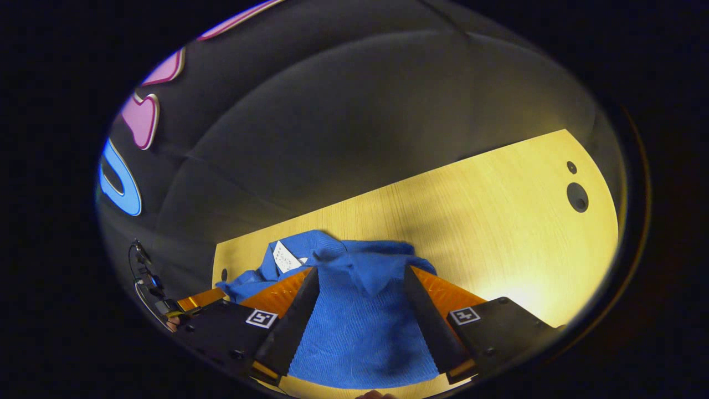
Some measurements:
> camera to the spot at (x=348, y=85) longer than camera to the spot at (x=456, y=143)?
no
> So how far is the spot at (x=358, y=193) from the spot at (x=456, y=143)? (in cm)
18.1 cm
> How far would I have to move to get from the spot at (x=358, y=154) to the spot at (x=314, y=251) in a straight line? (in cm)
18.3 cm
> Find the distance between the spot at (x=475, y=158) and the camera. (in cm)
23.8 cm
